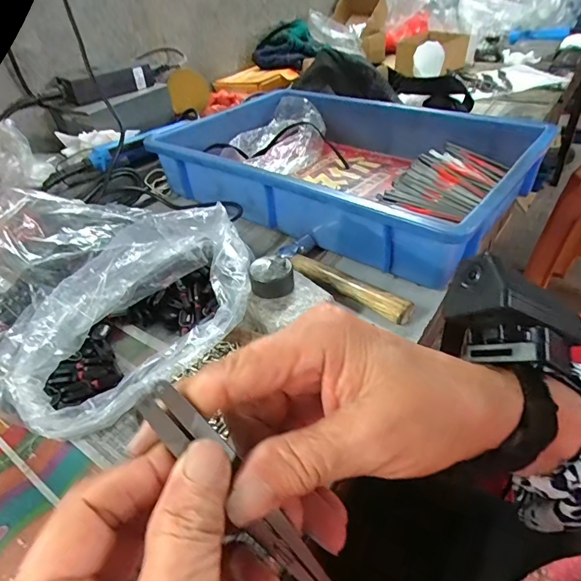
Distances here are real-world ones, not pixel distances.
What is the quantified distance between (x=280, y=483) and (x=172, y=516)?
0.118 ft

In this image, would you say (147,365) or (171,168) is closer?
(147,365)

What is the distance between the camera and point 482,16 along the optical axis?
1211mm

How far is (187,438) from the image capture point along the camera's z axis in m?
0.146

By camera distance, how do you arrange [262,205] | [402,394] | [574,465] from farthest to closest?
[262,205], [574,465], [402,394]

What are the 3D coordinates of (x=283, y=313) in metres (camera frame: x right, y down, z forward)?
(-0.006, 0.019, 0.352)

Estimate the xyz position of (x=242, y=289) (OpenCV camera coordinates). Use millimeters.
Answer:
(-41, -1, 367)

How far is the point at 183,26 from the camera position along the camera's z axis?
0.799 m

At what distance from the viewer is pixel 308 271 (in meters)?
0.423

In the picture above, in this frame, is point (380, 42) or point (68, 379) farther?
point (380, 42)

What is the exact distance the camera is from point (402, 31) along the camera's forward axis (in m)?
1.245

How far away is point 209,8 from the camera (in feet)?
2.706

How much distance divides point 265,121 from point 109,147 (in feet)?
0.843

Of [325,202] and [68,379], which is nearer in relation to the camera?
[68,379]

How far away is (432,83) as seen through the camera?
792mm

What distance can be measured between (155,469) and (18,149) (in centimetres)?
56.6

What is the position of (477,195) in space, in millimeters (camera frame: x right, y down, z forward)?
(209, -106, 480)

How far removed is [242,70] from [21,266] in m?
0.762

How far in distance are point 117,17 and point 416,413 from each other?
78.8 centimetres

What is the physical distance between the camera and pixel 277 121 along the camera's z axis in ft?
2.265

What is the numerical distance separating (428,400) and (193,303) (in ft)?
0.906

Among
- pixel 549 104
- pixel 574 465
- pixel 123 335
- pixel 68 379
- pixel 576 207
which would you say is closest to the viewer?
pixel 574 465

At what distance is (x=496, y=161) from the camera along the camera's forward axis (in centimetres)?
54.9
